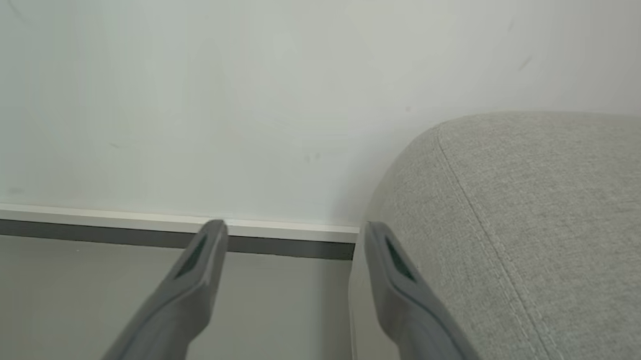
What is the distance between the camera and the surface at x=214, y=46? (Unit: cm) 40.9 cm.
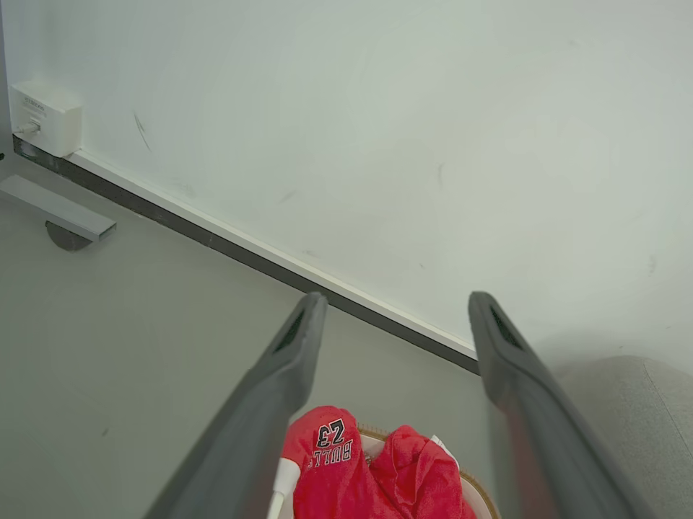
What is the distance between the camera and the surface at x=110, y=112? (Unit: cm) 63.9 cm.
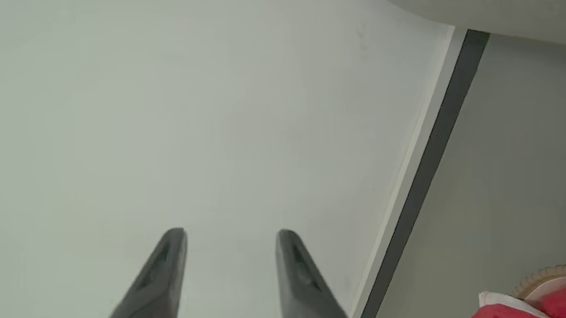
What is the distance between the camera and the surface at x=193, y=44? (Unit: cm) 51.1 cm.
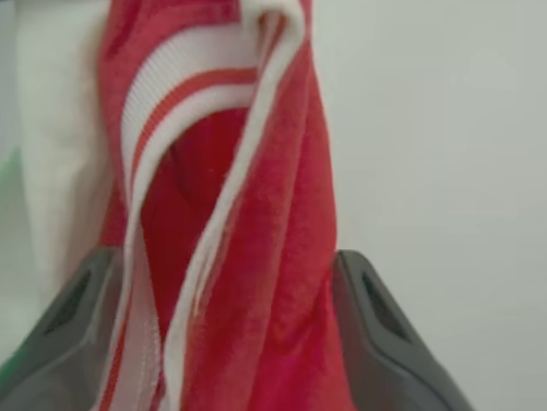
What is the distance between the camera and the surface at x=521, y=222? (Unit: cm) 55.1 cm.
